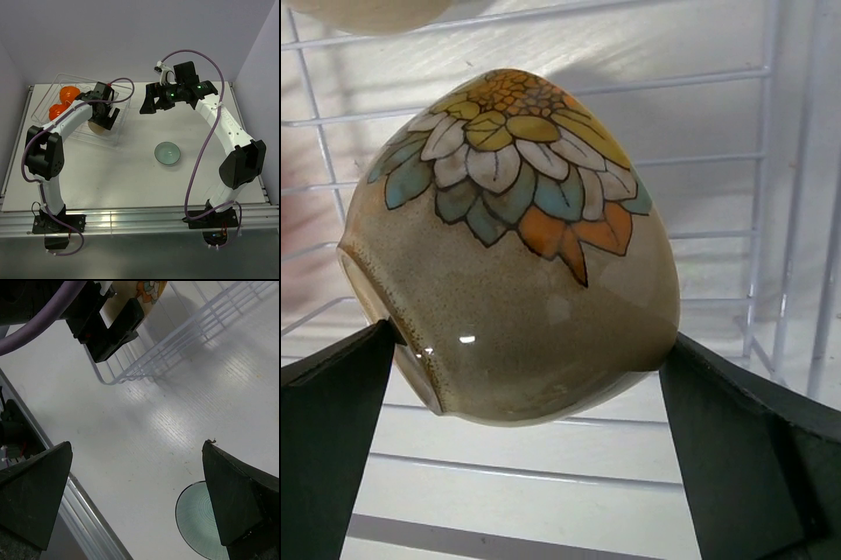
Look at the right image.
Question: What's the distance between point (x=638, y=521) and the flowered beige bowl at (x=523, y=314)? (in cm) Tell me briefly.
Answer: The straight-line distance between point (x=638, y=521) and the flowered beige bowl at (x=523, y=314) is 25.3 cm.

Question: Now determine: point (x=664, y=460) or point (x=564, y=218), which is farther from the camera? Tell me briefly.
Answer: Between point (x=664, y=460) and point (x=564, y=218), the one lying at greater depth is point (x=664, y=460).

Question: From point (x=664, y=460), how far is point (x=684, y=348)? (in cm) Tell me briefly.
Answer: Taking depth into account, point (x=664, y=460) and point (x=684, y=348) are 17.4 cm apart.

